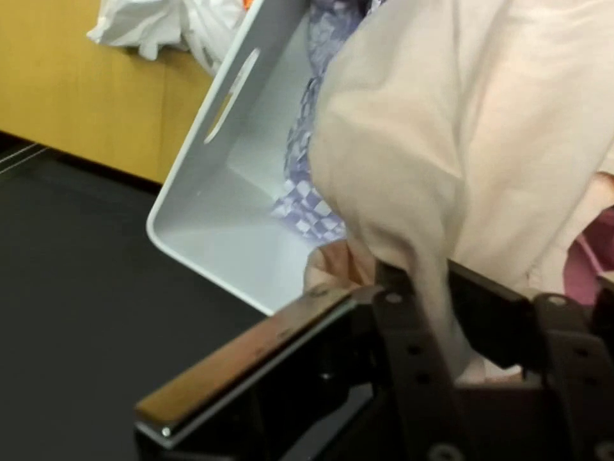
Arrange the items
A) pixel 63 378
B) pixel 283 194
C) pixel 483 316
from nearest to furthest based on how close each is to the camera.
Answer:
pixel 483 316 → pixel 63 378 → pixel 283 194

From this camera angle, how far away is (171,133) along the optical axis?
22.04 inches

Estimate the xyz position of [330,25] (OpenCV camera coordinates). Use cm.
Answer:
(2.1, -17.8, 40.8)

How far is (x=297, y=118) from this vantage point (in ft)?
1.676

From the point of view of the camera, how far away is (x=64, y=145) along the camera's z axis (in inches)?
23.62

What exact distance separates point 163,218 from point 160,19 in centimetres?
17.7

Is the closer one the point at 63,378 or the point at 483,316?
the point at 483,316

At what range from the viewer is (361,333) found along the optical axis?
12.4 cm

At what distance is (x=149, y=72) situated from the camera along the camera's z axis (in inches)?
20.72

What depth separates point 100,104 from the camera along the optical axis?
562mm

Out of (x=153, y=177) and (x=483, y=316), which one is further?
(x=153, y=177)

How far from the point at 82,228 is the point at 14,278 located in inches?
3.65

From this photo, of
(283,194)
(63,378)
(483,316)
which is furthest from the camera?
(283,194)

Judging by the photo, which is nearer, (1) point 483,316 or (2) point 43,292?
(1) point 483,316

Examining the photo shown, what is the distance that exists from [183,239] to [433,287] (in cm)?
34.3

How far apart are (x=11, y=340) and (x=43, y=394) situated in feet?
0.217

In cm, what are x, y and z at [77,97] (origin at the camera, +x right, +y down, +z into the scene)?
(-26.4, -15.4, 56.3)

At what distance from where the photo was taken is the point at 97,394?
454mm

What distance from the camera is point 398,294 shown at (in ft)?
0.414

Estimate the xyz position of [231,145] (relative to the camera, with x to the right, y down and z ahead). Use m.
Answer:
(-0.083, -0.094, 0.526)

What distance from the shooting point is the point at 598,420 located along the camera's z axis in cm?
7.3

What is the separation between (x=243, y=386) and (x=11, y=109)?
0.630 m

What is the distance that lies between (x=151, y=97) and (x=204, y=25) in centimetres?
14.1
